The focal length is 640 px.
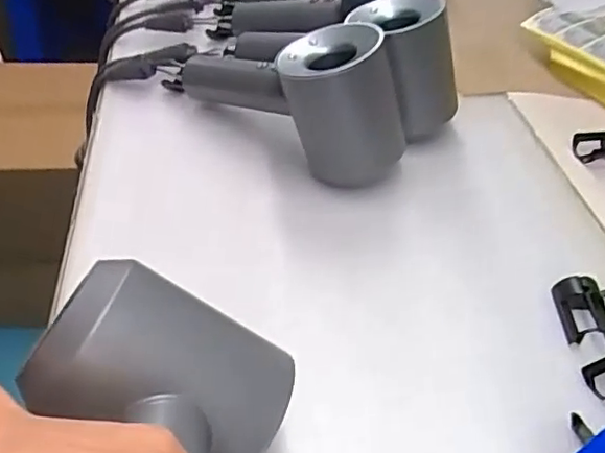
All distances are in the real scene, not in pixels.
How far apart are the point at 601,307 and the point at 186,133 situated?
383mm

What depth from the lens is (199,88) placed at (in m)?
0.567

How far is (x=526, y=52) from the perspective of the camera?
2.126 ft

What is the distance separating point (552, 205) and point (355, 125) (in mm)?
159

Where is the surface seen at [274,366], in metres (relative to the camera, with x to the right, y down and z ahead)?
(-0.013, 0.063, 0.286)

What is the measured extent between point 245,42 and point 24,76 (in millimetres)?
873

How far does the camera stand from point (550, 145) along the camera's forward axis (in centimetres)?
53.3

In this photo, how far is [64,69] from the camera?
4.158 ft

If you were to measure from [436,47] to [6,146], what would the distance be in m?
0.985

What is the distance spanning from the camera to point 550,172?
0.497m

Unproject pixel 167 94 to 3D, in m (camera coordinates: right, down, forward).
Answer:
(-0.126, -0.124, 0.602)

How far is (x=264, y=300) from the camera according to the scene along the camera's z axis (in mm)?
436

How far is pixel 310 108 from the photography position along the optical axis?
0.437m

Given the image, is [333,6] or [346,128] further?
[333,6]

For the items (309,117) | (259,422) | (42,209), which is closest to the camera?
(259,422)

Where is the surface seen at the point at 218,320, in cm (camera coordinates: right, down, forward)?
(-3.8, 4.3, 29.0)

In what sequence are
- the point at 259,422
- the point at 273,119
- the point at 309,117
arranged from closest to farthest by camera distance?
the point at 259,422
the point at 309,117
the point at 273,119

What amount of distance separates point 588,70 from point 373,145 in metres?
0.284

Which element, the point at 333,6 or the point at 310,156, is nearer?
the point at 310,156

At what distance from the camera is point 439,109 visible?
0.505 meters

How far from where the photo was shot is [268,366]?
0.931ft

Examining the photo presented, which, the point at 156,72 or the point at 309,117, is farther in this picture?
the point at 156,72

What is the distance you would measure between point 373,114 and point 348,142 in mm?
29
